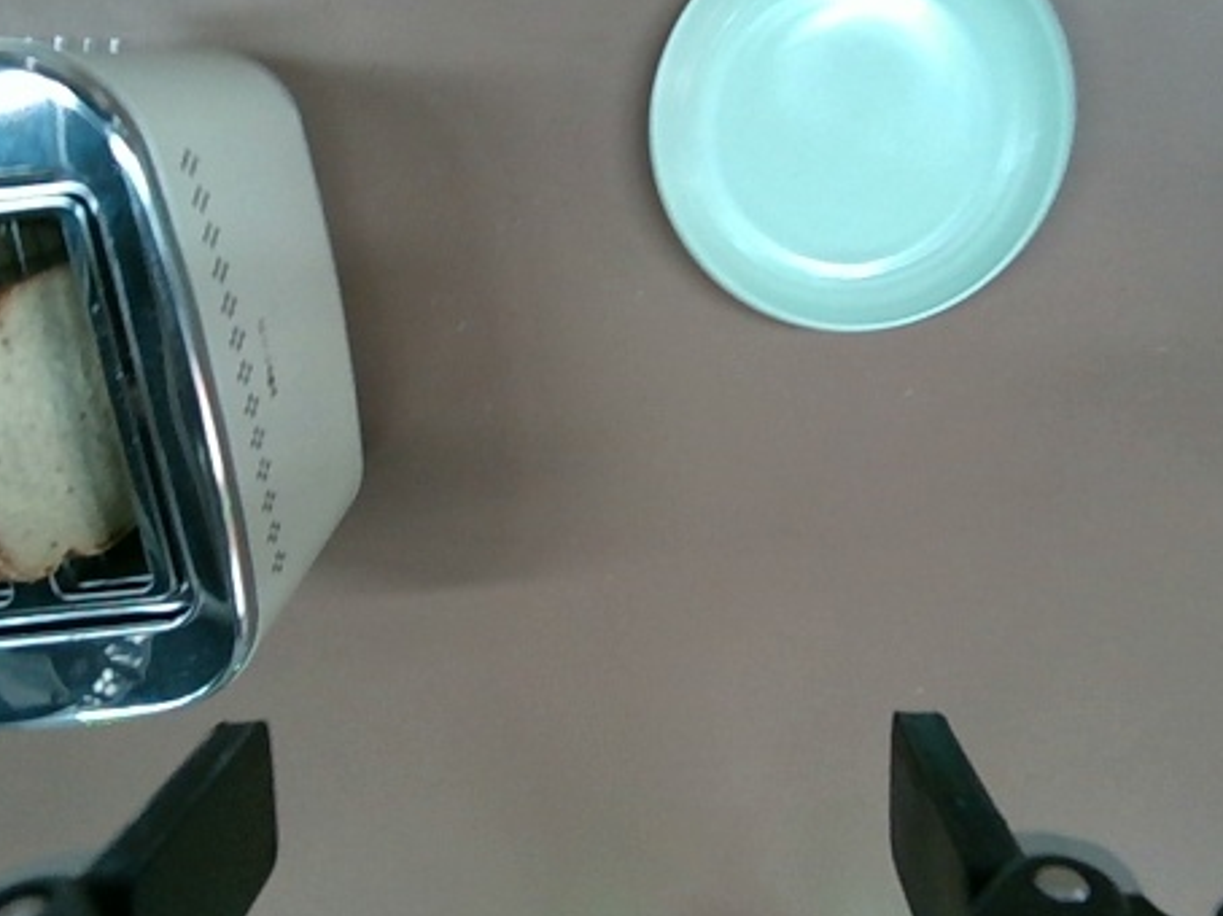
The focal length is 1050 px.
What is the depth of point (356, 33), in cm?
50.0
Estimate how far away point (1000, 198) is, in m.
0.513
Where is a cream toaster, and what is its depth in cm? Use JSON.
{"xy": [257, 386], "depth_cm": 40.1}
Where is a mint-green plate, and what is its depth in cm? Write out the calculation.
Location: (863, 114)
Opposite edges: (650, 117), (1073, 117)
Size in pixels = 1073 - 650 = 423 px
Real size: about 20.2 cm
Distance from the camera = focal length * real size / size in pixels = 1050 * 20.2 / 423 = 50.1 cm
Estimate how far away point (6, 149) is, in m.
0.334
